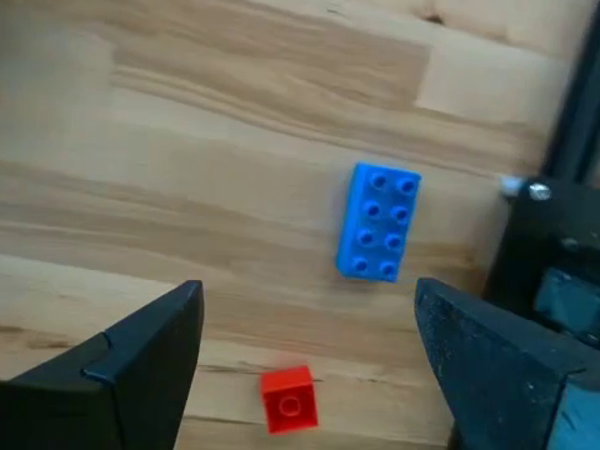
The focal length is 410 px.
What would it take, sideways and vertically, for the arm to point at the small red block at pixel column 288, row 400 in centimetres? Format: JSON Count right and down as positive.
{"right_cm": -0.2, "down_cm": 13.0}
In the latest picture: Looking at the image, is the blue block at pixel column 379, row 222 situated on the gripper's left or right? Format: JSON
{"answer": "right"}
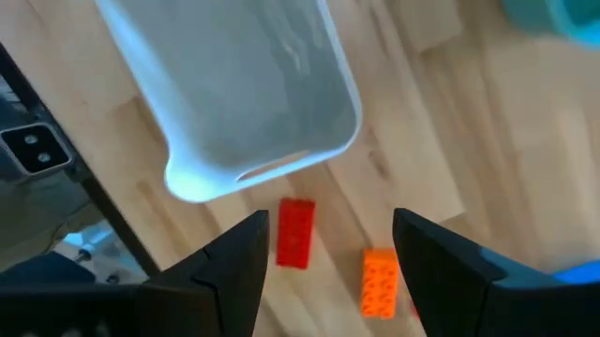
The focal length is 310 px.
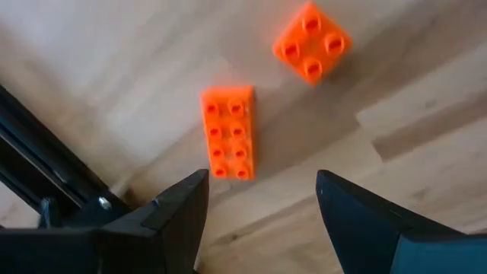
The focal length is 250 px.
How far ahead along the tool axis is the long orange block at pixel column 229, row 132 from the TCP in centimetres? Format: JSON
{"answer_cm": 6.3}
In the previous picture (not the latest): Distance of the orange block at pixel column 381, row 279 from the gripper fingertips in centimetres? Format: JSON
{"answer_cm": 19.8}
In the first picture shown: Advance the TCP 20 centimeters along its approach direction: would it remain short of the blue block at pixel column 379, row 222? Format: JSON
{"answer": false}
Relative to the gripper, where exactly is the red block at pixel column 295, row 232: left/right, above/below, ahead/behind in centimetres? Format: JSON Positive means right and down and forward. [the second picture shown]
{"right_cm": -2.0, "down_cm": 9.8, "forward_cm": 14.8}
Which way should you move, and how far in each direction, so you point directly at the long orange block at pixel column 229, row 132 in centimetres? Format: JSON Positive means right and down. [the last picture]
{"right_cm": -2.1, "down_cm": -0.3}
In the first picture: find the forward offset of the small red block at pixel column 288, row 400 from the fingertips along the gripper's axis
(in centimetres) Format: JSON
{"answer_cm": 9.8}
